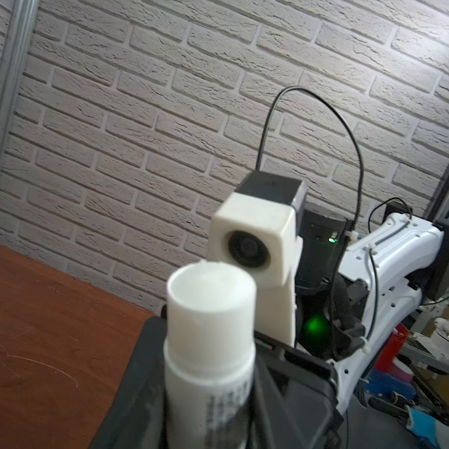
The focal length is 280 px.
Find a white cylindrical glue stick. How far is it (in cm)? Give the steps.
Position in the image: (209, 347)
Opposite edges: (164, 354), (254, 356)
Apparent size = √((254 − 164)² + (356 − 354)²) = 90 px
True size ≈ 2.4 cm
Distance = focal length × true size / apparent size = 280 × 2.4 / 90 = 7.5 cm
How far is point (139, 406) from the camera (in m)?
0.073
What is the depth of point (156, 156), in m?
0.669
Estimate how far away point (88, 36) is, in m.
0.639
